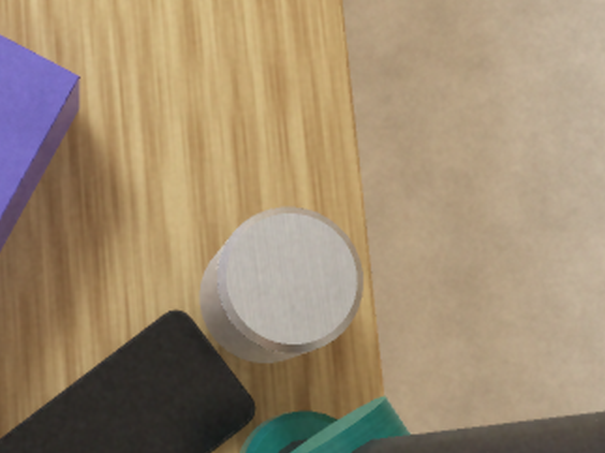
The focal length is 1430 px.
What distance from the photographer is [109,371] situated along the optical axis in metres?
0.803

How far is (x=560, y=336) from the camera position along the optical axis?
154.7cm

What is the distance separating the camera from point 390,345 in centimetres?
151.7

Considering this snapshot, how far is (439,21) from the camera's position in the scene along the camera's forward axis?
157.7cm

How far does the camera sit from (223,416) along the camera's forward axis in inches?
31.89

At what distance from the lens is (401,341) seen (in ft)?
4.984
